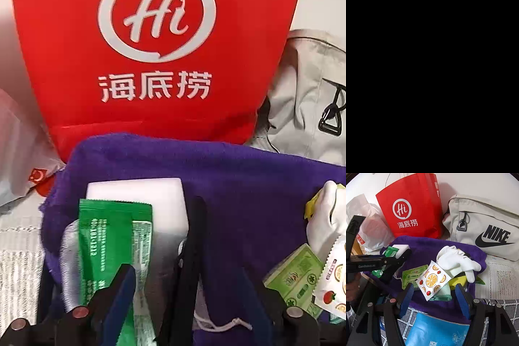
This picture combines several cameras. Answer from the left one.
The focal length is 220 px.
Given the stiff black strap at 191,268 and the purple towel at 249,185, the farther one from the lens is the purple towel.
The straight-line distance between the purple towel at 249,185 and the white foam block at 136,200 is 12.1 centimetres.
In this photo, of the surface at 23,97 and the surface at 286,261, the one closer to the camera is the surface at 286,261.
